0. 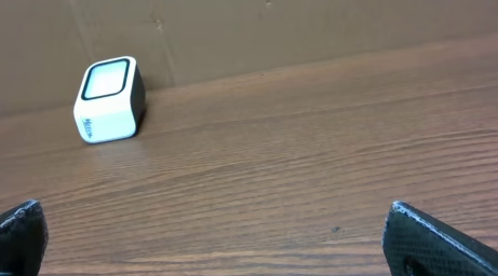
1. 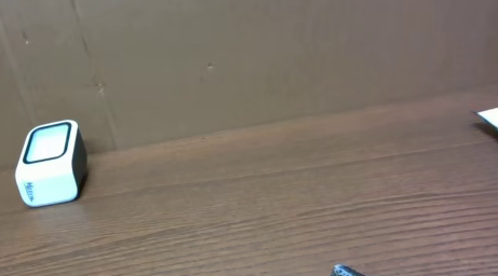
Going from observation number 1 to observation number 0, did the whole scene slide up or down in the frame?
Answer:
up
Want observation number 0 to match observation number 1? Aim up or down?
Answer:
up
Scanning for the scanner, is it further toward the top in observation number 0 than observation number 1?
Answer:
yes
